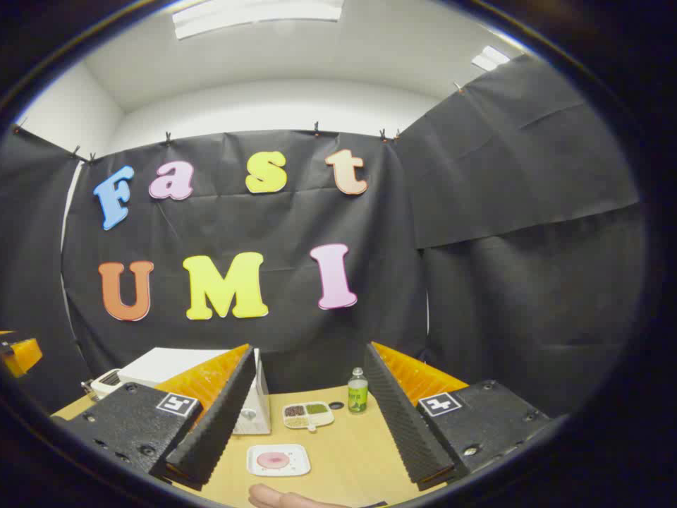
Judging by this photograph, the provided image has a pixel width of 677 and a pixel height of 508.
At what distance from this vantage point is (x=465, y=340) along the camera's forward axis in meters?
0.742

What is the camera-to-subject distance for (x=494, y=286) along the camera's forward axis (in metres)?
0.654

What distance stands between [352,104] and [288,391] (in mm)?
2230

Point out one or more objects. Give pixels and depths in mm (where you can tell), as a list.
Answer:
- light wooden tabletop (344, 451)
- small green bottle (357, 391): 545 mm

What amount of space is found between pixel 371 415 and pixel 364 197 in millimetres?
1021

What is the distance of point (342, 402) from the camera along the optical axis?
64.1 cm

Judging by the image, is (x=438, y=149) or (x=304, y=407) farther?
(x=438, y=149)

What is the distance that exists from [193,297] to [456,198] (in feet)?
3.875

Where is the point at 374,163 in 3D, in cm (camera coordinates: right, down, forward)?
(21.0, -54.6, 111.1)

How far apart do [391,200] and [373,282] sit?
18.37 inches

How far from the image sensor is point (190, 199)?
2.723ft

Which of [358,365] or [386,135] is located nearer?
[358,365]

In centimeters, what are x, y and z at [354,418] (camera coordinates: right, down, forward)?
(8.0, 59.0, 53.6)

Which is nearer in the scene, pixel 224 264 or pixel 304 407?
pixel 304 407

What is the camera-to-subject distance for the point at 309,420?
20.30 inches

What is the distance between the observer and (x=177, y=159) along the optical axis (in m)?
0.820

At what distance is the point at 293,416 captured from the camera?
0.540m

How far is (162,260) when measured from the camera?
738 millimetres
